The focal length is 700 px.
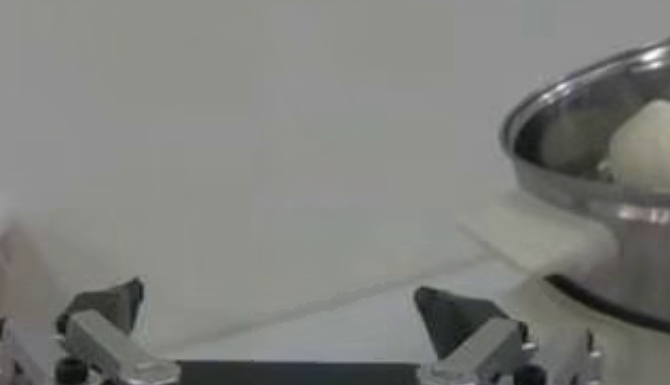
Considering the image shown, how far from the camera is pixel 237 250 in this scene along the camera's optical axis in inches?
29.37

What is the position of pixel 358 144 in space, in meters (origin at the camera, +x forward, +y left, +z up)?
(0.722, -0.022, 0.050)

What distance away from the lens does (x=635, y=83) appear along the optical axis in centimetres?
51.9

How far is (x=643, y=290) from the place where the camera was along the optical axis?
35.5cm

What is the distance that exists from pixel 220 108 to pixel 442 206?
0.25 metres

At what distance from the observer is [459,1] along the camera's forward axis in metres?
0.69

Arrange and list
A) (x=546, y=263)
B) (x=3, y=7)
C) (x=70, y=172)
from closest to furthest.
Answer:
(x=546, y=263) < (x=3, y=7) < (x=70, y=172)

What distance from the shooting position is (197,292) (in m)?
0.76

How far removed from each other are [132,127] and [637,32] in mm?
513

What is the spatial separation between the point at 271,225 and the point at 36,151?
10.22 inches

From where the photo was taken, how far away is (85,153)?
27.76 inches

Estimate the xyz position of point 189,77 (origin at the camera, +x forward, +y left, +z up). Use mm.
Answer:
(689, 149, 117)

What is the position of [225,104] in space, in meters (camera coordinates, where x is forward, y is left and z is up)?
(0.700, 0.113, 0.090)

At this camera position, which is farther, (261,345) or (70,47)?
(261,345)

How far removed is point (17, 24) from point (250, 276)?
35.7 cm

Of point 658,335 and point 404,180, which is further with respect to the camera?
point 404,180

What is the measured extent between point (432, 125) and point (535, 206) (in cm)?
33.6

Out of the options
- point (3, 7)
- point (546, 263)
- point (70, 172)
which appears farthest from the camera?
point (70, 172)

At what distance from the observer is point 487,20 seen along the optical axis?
2.273ft

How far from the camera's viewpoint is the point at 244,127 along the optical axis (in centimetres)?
70.9

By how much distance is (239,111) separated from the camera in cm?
70.3

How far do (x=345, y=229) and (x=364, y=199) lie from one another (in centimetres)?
3.8

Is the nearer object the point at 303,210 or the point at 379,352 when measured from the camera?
the point at 379,352
